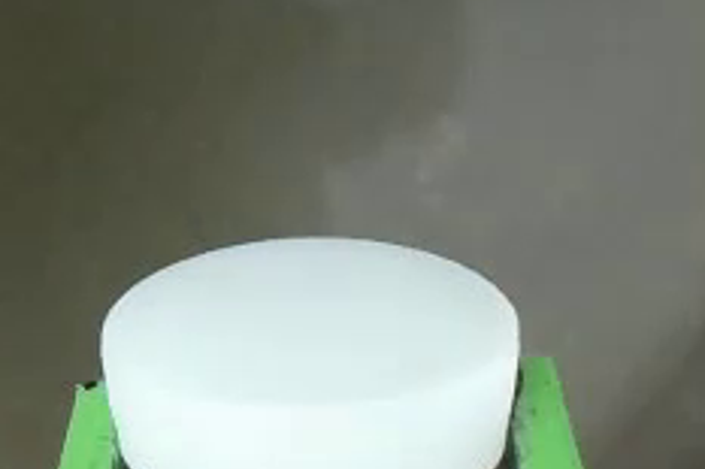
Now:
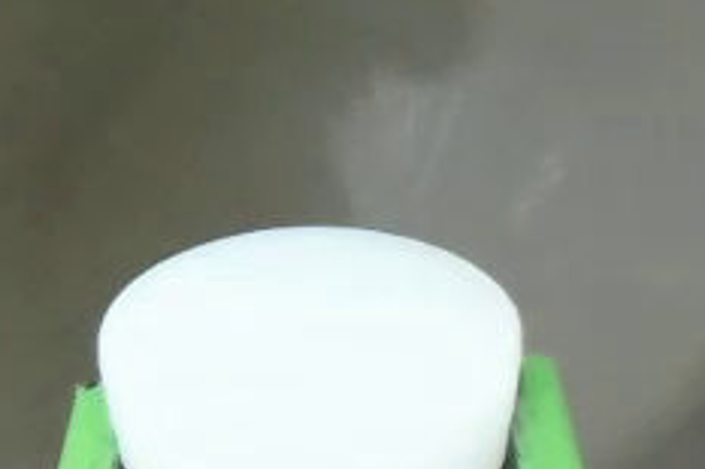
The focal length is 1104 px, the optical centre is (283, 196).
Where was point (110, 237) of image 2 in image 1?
out of view
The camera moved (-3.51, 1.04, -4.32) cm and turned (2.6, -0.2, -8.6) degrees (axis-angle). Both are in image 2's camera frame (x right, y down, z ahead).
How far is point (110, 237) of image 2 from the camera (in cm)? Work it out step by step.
In image 1: out of view, so can't triangulate
Depth ≈ 26.7 cm
